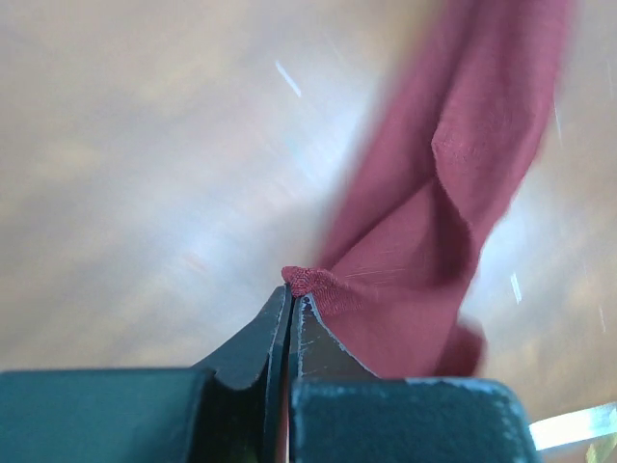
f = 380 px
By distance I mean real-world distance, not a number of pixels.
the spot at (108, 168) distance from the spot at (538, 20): 0.386 m
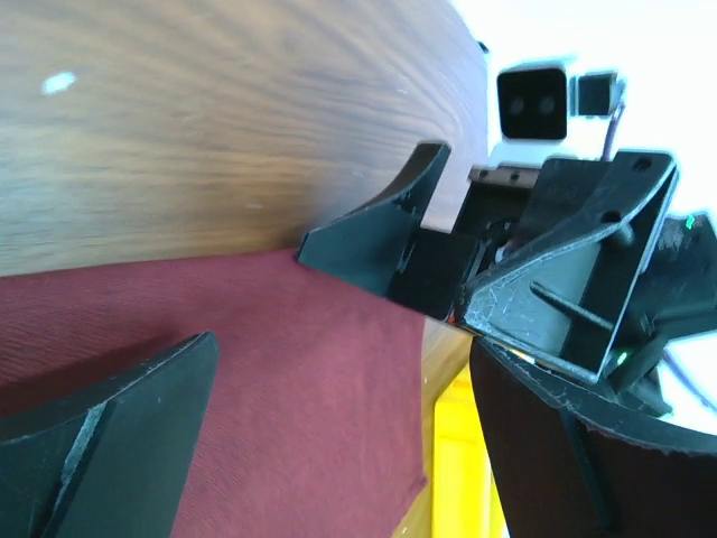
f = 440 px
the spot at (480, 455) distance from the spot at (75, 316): 0.417 m
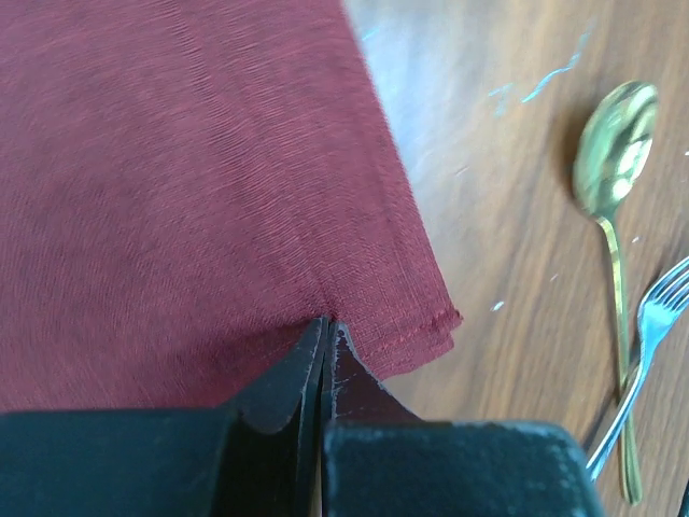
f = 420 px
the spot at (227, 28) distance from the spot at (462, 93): 0.085 m
